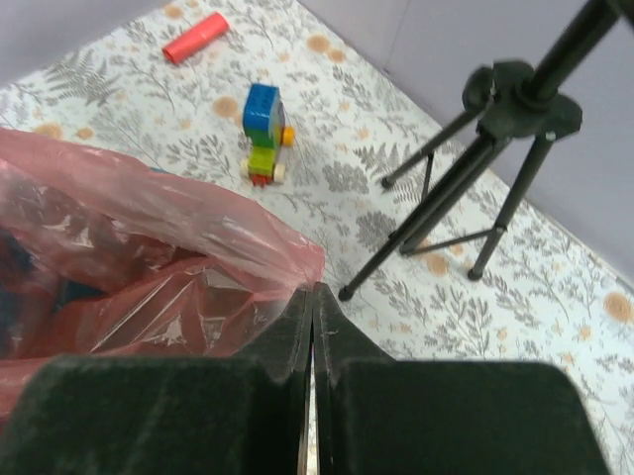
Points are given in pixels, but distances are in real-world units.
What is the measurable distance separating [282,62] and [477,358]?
0.540 meters

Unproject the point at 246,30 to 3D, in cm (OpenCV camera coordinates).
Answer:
(-12.2, -36.4, 66.4)

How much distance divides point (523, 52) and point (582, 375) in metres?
0.412

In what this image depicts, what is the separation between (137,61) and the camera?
626 millimetres

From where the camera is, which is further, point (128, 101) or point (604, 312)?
point (128, 101)

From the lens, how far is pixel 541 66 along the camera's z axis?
0.225 m

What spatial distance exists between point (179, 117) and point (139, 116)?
0.201ft

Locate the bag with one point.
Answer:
(149, 257)

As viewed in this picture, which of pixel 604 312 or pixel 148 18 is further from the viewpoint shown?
pixel 148 18

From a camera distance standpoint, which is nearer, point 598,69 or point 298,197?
point 598,69

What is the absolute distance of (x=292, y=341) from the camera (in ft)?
0.294

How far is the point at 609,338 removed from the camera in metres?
0.515

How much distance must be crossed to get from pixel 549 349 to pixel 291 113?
19.56 inches

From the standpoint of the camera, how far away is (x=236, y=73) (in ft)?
2.064

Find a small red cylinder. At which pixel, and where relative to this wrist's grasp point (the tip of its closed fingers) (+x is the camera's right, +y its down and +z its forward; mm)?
[195, 38], offset (-196, -350, 477)

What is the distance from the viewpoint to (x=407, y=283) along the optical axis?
0.524 m

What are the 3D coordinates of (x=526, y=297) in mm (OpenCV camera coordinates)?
(286, 76, 528)

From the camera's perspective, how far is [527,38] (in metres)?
0.450

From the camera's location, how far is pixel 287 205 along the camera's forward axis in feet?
1.813

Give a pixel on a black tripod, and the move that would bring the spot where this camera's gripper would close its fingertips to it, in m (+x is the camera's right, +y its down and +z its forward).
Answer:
(495, 148), offset (0.122, -0.082, 0.113)
